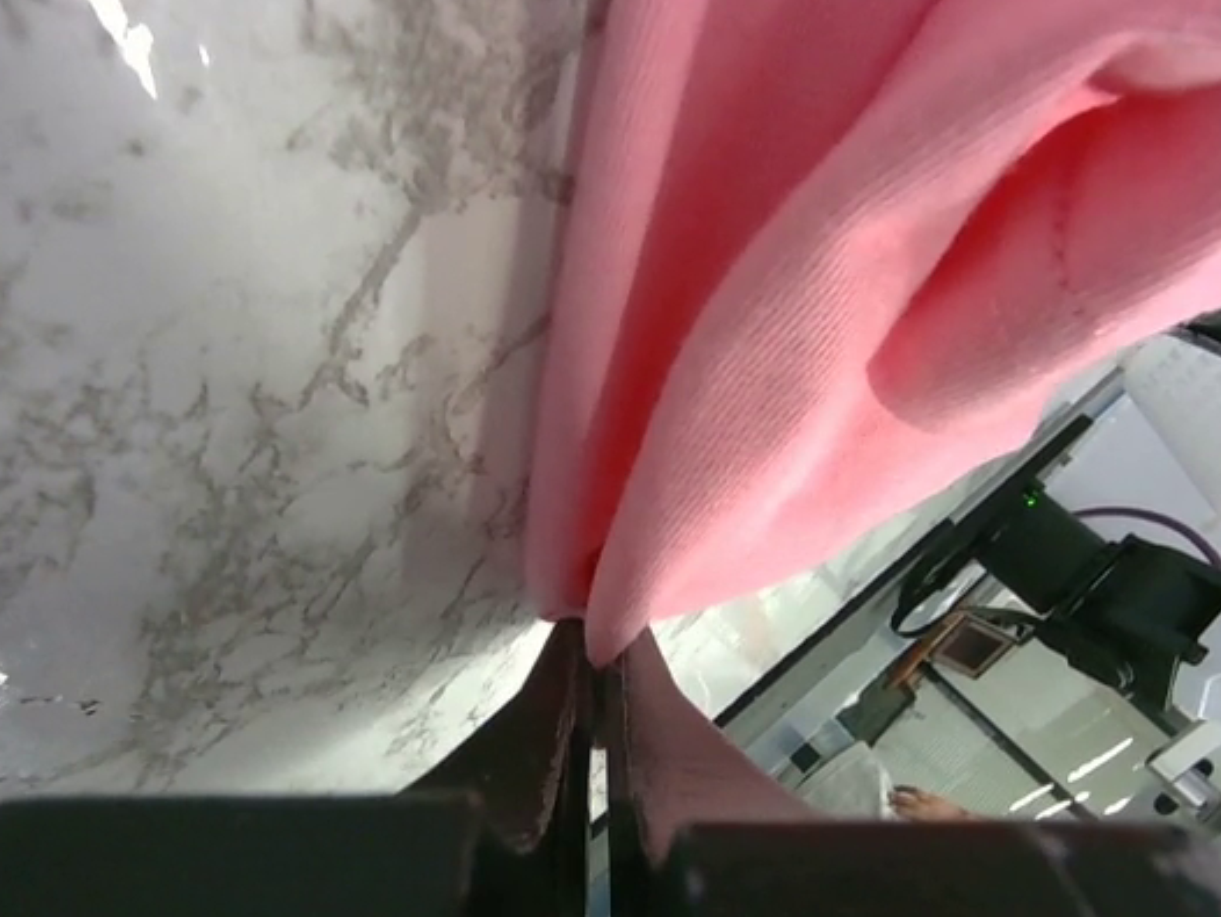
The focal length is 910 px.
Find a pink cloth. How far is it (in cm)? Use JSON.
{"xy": [887, 189], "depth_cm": 8.3}
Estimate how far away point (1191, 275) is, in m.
0.09
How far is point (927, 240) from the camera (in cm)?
9.3
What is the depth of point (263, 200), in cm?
6.0
